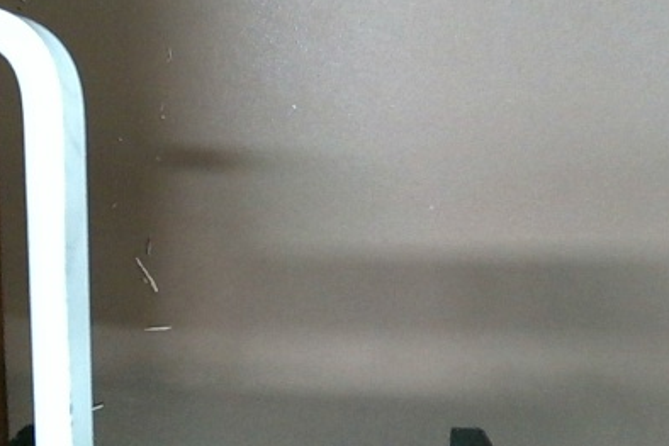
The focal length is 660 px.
I need to move sideways to line up with the white handle seen at (x=53, y=122), and the move is 0.04 meters left.
The gripper, to aim squarely at the white handle seen at (x=53, y=122), must move in the image up.
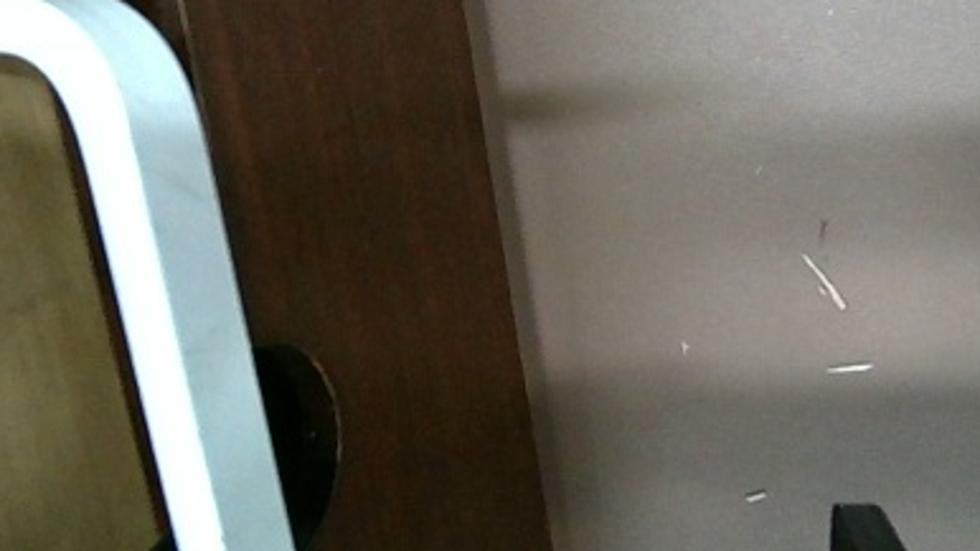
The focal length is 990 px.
I need to move sideways to line up with the white handle, and the move is 0.05 meters left.
The gripper, to aim squarely at the white handle, must move in the image up.
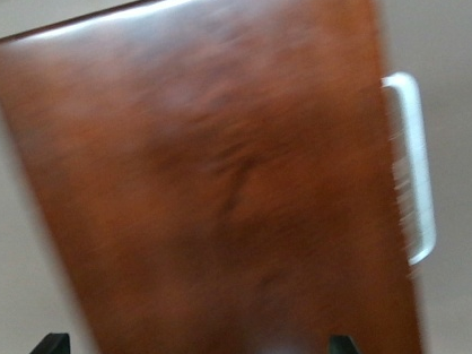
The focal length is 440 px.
I need to move sideways to line up with the white handle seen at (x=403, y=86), and the move is 0.21 meters right.
The gripper, to aim squarely at the white handle, must move in the image up.
